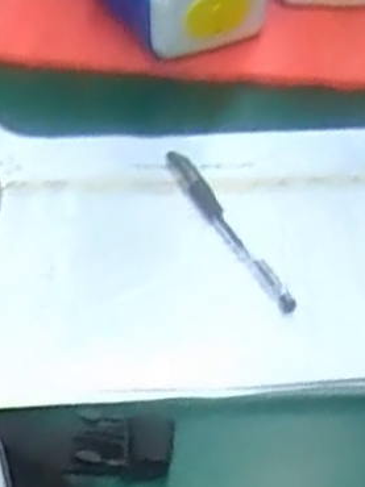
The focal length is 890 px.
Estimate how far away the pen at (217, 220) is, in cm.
53.7
